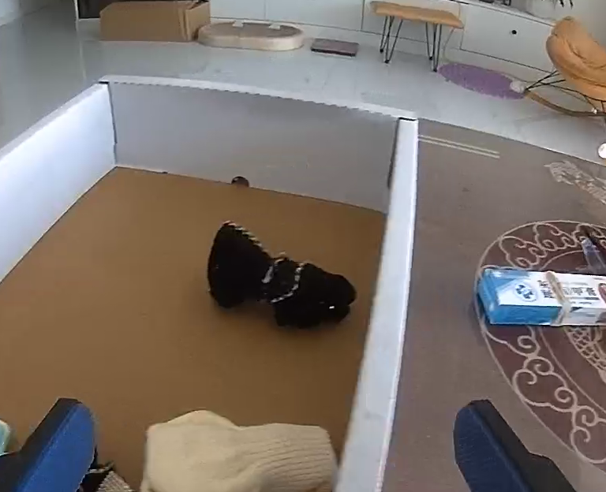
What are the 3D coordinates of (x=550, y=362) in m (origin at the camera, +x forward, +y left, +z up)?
(0.331, -0.191, -0.086)

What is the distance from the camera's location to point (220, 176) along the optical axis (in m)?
0.49

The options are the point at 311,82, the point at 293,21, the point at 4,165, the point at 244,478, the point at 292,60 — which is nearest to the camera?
the point at 244,478

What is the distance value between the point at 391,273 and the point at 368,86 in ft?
6.95

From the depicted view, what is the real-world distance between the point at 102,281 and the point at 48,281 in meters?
0.05

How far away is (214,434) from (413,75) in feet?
8.00

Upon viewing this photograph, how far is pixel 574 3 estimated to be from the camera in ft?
7.66

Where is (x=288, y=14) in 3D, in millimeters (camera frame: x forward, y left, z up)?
(2727, 70, 1414)

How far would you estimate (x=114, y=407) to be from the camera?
0.28m

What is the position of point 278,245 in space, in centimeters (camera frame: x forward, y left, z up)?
(42.5, 2.2, 0.0)

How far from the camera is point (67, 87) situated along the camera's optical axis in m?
2.15

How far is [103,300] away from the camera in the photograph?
0.35 m

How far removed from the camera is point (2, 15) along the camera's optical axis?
11.166 feet

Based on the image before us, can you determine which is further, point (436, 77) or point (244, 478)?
point (436, 77)

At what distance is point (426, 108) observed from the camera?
203.3 centimetres

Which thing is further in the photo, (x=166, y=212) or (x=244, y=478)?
(x=166, y=212)

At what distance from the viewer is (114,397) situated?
288 millimetres

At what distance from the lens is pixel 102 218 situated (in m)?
0.44

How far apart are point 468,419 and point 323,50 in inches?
108.08

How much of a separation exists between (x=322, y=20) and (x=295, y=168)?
2.58 meters

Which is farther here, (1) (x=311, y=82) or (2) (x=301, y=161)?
(1) (x=311, y=82)

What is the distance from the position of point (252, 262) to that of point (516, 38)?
279.4 cm

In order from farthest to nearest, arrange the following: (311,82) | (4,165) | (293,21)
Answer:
(293,21)
(311,82)
(4,165)
